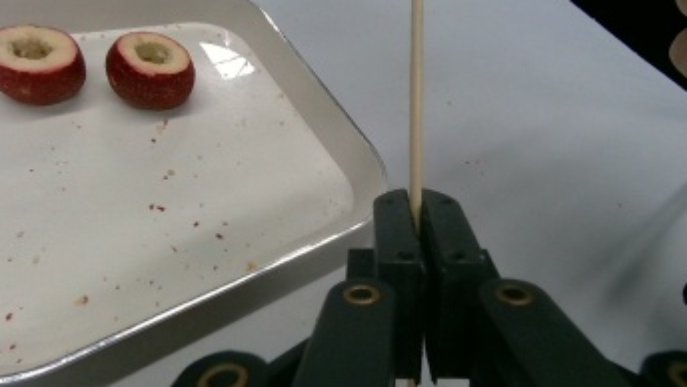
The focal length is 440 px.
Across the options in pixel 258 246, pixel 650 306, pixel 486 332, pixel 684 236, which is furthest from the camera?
pixel 684 236

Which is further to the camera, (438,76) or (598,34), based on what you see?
(598,34)

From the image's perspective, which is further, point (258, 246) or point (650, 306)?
point (650, 306)

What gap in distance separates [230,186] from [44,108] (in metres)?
0.073

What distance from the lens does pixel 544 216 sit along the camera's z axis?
212 mm

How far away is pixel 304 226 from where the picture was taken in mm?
167

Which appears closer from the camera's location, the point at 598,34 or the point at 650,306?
the point at 650,306

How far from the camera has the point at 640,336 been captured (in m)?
0.182

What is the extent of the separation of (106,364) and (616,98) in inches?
13.60

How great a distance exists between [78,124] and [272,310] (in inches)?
3.97

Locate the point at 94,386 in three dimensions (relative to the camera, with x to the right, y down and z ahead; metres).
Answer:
(-0.068, 0.053, 0.121)

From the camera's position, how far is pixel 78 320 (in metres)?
0.128

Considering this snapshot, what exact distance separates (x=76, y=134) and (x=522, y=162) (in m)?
0.207

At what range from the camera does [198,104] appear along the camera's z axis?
0.189 m

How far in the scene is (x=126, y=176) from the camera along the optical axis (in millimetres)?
159

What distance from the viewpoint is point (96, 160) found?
160 millimetres

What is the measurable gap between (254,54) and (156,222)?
0.105 meters

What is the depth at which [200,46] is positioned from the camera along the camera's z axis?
212 mm

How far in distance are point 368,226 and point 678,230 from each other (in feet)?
0.623

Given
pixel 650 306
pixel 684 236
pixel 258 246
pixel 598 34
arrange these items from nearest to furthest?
pixel 258 246 → pixel 650 306 → pixel 684 236 → pixel 598 34

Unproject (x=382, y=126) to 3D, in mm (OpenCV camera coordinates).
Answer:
(20, -34, 219)

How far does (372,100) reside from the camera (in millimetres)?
229

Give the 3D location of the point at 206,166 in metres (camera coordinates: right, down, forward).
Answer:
(-0.053, -0.010, 0.171)
